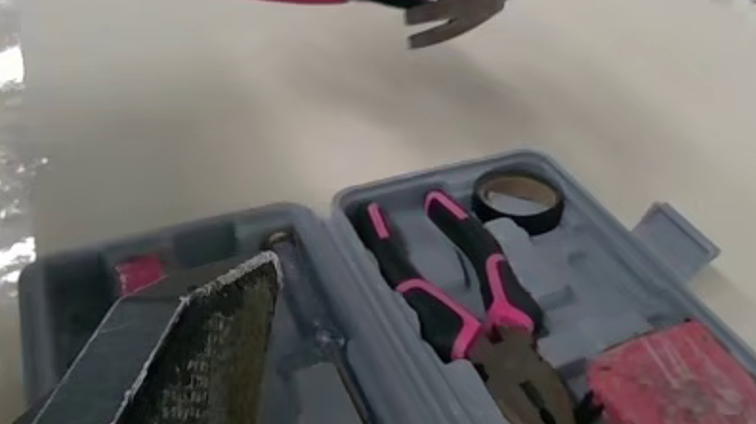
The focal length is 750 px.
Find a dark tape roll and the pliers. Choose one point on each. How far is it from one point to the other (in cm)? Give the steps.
Dark tape roll: pixel (499, 184), depth ≈ 37.1 cm
Pliers: pixel (529, 392), depth ≈ 26.9 cm
Offset across the image ≈ 8.2 cm
Depth offset = 37.1 − 26.9 = 10.2 cm
Total distance = √(offset across the image² + depth offset²) = √(8.2² + 10.2²) = 13.1 cm
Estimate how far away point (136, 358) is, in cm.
6.5
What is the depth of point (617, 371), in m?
0.276
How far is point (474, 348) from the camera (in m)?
0.284
